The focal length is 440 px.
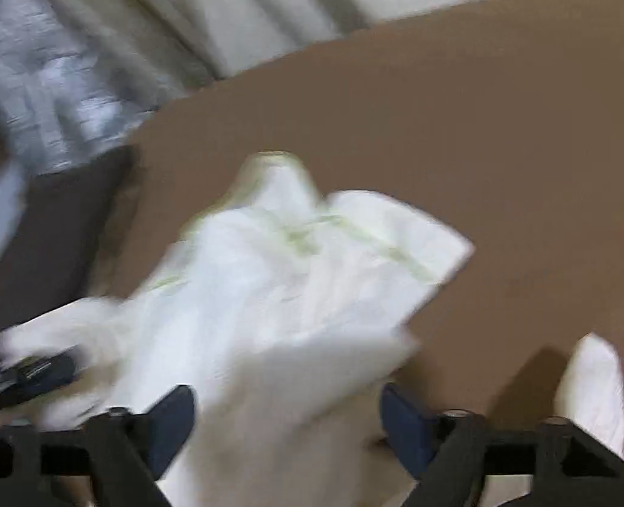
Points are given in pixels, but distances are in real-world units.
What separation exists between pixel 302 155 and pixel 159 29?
1009 mm

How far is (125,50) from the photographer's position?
108.3 centimetres

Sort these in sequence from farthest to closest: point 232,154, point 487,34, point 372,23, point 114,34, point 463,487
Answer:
point 114,34, point 372,23, point 232,154, point 487,34, point 463,487

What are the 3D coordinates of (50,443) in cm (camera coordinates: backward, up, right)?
(-7.3, -3.7, -5.2)

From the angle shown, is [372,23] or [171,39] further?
[171,39]

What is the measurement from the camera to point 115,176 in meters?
0.548

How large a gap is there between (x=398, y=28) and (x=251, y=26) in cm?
47.2

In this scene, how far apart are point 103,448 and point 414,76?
412 mm

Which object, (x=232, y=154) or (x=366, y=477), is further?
(x=232, y=154)

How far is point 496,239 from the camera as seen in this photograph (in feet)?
0.831

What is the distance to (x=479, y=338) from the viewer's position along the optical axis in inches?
8.74

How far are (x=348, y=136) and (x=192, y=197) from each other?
19.6cm

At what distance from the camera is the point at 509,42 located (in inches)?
14.32

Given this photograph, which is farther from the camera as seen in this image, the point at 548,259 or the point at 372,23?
the point at 372,23

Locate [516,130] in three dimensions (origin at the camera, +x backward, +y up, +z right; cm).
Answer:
(-29.5, 9.0, 14.7)

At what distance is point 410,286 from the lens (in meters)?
0.258

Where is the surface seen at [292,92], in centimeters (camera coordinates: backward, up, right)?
(-52.1, 19.3, -2.1)

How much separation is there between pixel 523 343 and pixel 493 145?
15.3 centimetres

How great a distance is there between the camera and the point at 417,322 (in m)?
0.247

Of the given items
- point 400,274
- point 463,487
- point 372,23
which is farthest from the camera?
point 372,23

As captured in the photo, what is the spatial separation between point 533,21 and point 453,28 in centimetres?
9.1

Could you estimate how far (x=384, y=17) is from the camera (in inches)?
25.64

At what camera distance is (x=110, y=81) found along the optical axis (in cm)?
111.0
